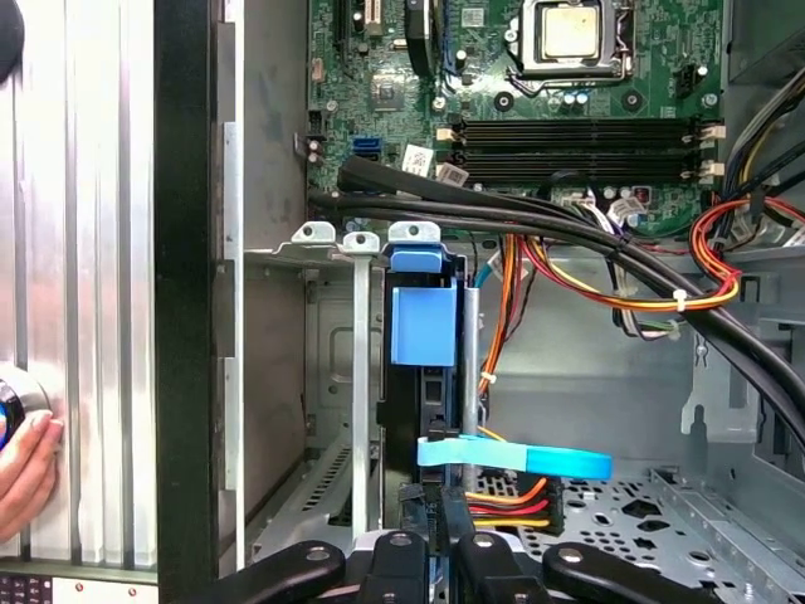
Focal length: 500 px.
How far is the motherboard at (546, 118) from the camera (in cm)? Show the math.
Physical span ≈ 24.3 cm
Edge pixels: (310, 118), (717, 118)
Span in the image = 717 - 310 = 407 px
Distance from the camera = focal length × physical span / span in the image = 500 × 24.3 / 407 = 29.9 cm
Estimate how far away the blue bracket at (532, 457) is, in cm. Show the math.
Physical span ≈ 6.6 cm
Edge pixels: (417, 448), (612, 464)
Span in the image = √((612 - 417)² + (464 - 448)²) = 196 px
Distance from the camera = focal length × physical span / span in the image = 500 × 6.6 / 196 = 16.8 cm
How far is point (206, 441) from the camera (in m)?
0.16
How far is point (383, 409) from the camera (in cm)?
17.5
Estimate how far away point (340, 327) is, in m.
0.33
